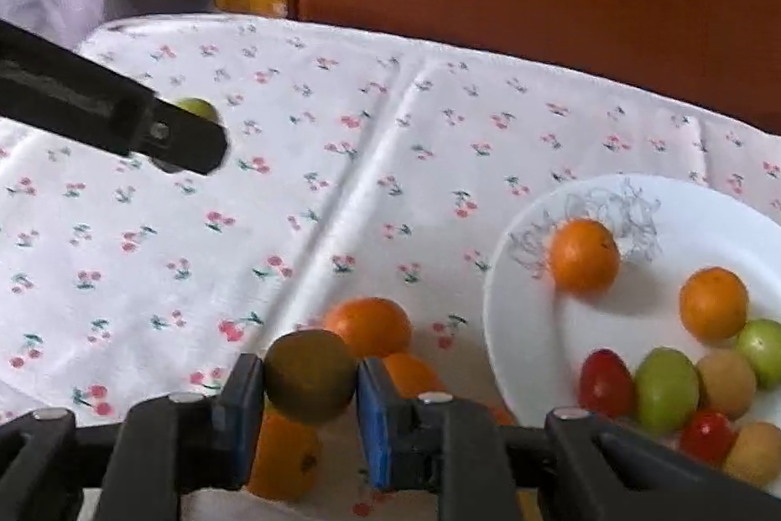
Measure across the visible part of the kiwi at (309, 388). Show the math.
Actual size ≈ 2.1 cm
Edge pixels: (309, 330), (309, 424)
Apparent size = 424 - 330 = 94 px
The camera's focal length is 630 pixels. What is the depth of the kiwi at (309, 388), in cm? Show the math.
Distance from the camera = focal length × actual size / apparent size = 630 × 2.1 / 94 = 14.1 cm
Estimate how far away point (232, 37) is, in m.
0.444
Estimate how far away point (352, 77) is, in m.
0.400
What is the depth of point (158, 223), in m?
0.309
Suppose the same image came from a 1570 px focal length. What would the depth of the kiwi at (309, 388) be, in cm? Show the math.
Distance from the camera = focal length × actual size / apparent size = 1570 × 2.1 / 94 = 35.1 cm
